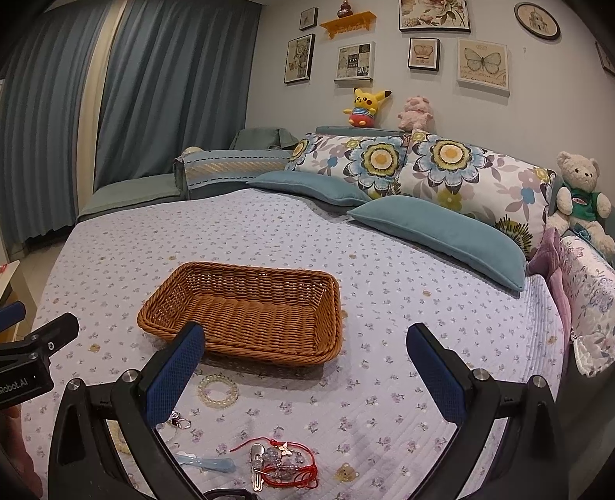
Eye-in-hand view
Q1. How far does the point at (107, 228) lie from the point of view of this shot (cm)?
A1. 66.1

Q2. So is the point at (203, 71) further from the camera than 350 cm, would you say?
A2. No.

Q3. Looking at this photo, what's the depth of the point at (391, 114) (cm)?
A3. 116.3

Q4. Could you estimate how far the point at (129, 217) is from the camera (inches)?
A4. 30.7

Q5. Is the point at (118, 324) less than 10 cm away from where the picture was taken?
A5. No.

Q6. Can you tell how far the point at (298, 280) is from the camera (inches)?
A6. 16.4

